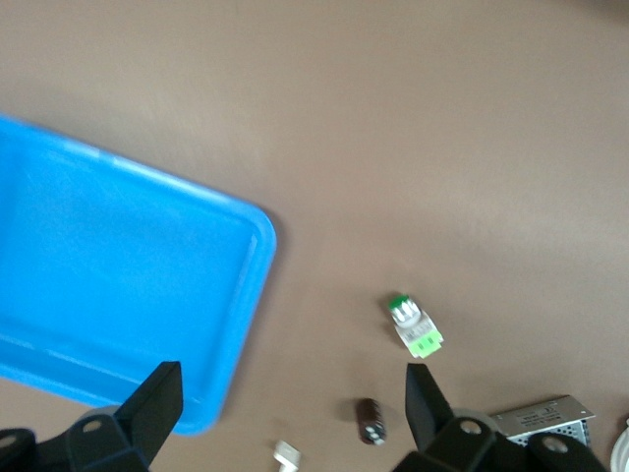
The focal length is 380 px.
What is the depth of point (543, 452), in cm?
9.3
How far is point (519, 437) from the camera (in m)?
0.399
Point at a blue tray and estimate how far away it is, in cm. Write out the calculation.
Location: (118, 275)
Endpoints: (65, 397), (144, 165)
Span in pixels = sqrt((144 - 65)**2 + (397 - 165)**2) = 245 px
True span ~ 26.3 cm
Depth = focal length * true span / span in pixels = 380 * 26.3 / 245 = 40.8 cm
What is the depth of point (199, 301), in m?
0.416
